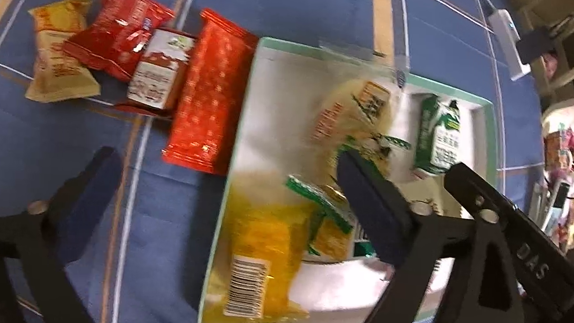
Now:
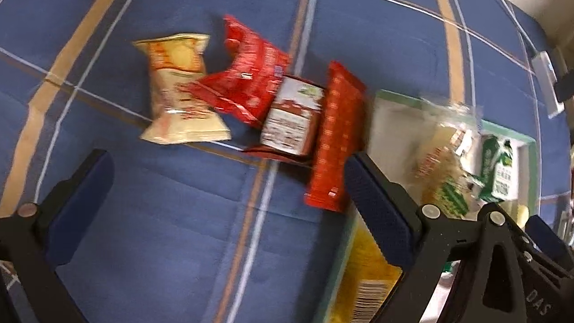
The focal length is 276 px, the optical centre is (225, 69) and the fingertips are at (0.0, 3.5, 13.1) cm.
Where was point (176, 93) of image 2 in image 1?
[50, 52]
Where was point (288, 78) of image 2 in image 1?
[159, 30]
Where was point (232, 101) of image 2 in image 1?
[102, 57]
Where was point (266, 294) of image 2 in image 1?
[148, 262]
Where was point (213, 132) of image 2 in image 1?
[85, 87]
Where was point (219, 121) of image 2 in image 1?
[89, 76]
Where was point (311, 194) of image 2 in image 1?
[169, 150]
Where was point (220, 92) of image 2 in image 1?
[89, 49]
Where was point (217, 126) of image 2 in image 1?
[88, 82]
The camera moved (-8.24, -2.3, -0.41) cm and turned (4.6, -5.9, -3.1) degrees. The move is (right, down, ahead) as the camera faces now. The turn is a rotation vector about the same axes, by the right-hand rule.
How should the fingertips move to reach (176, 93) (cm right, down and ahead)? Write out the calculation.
In image 1: (50, 52)
Lens distortion: too large to triangulate
Estimated depth ≈ 20.7 cm
Right of the camera = (x - centre x) * depth / focal length = (176 - 225) * 20.7 / 276 = -3.7 cm
Down from the camera = (y - centre y) * depth / focal length = (93 - 69) * 20.7 / 276 = 1.8 cm
Offset = (right, down, depth) - fingertips = (-3.7, 1.8, 20.7) - (0.0, 3.5, 13.1) = (-3.7, -1.7, 7.6) cm
Between the fingers? no
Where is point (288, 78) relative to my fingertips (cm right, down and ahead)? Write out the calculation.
In image 1: (159, 30)
Lens distortion: small
With the camera's turn undone = (159, 30) rotated by (-4.6, 5.9, 3.1) degrees = (190, 50)
Shift in x = 190 - 288 = -98 px
Pixels from centre = 190 - 225 = -35 px
Depth = (focal length * move right - pixels from centre * move ahead) / shift = (276 * (-8.24) - (-35) * (-0.41)) / (-98) = (-2274.24 - 14.35) / (-98) = -2288.59 / (-98) = 23.4 cm
Right of the camera = (x - centre x) * depth / focal length = (288 - 225) * 23.4 / 276 = 5.3 cm
Down from the camera = (y - centre y) * depth / focal length = (78 - 69) * 23.4 / 276 = 0.8 cm
Offset = (right, down, depth) - fingertips = (5.3, 0.8, 23.4) - (0.0, 3.5, 13.1) = (5.3, -2.7, 10.3) cm
Between the fingers? no
